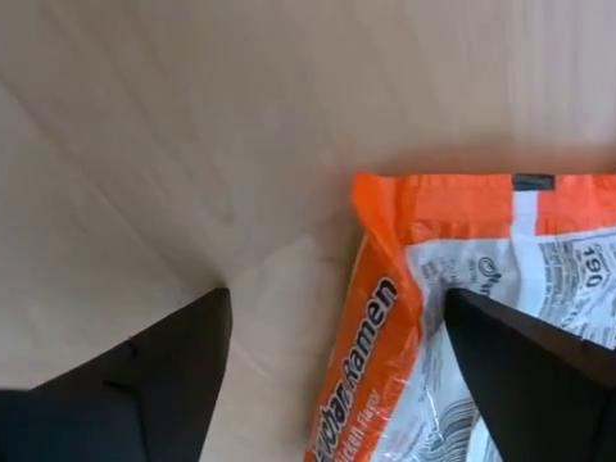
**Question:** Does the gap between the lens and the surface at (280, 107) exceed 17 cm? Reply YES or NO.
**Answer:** NO

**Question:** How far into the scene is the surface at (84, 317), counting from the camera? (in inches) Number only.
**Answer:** 3.7

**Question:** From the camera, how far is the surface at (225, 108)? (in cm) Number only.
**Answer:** 7.9

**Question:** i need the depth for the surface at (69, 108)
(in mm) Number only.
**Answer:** 69

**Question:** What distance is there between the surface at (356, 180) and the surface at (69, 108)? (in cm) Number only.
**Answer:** 6.0

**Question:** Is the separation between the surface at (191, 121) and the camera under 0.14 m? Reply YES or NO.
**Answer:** YES

